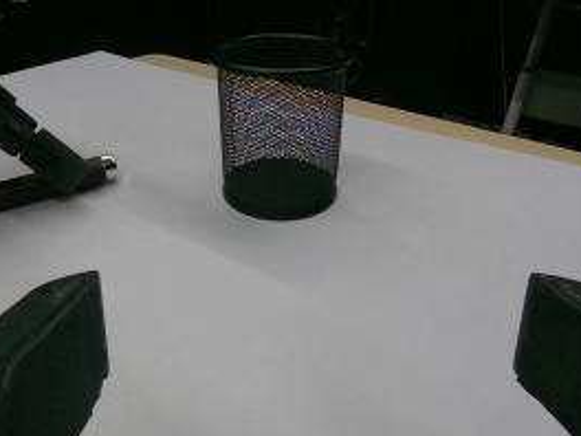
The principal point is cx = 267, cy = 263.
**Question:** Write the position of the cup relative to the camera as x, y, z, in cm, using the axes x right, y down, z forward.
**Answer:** 0.8, -10.4, 26.0

